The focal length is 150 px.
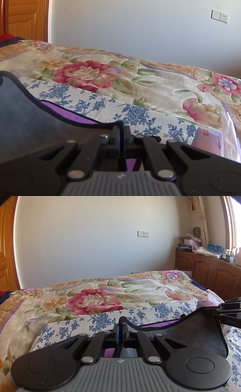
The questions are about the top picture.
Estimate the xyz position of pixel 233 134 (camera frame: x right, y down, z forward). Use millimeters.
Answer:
(151, 50, 159)

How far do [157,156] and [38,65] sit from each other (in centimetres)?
70.7

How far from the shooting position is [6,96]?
0.589ft

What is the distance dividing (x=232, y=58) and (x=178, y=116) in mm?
1285

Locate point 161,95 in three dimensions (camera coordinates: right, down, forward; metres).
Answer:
(0.133, -0.009, 0.483)

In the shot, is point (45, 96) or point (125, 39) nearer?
point (45, 96)

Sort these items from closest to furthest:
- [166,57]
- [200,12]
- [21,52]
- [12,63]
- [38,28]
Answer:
[12,63] → [21,52] → [200,12] → [166,57] → [38,28]

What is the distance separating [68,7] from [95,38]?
1.800 feet

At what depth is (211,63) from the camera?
126.5cm

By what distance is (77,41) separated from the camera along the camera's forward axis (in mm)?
1680

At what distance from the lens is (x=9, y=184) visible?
4.1 centimetres

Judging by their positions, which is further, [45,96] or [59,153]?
[45,96]

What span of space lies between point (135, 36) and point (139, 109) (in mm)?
1251

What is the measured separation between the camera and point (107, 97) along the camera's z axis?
1.281 feet

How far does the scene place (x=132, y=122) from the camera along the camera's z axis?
0.329 metres

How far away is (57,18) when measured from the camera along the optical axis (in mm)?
1617

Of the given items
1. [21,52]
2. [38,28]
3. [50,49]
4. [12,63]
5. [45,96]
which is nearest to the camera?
[45,96]

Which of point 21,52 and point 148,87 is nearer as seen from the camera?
point 148,87

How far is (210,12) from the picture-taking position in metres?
1.052

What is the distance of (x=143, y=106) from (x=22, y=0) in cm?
170.8

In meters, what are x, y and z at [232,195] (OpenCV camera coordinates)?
(0.041, 0.036, 0.036)

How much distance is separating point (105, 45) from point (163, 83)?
46.21 inches

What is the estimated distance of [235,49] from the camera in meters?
1.106
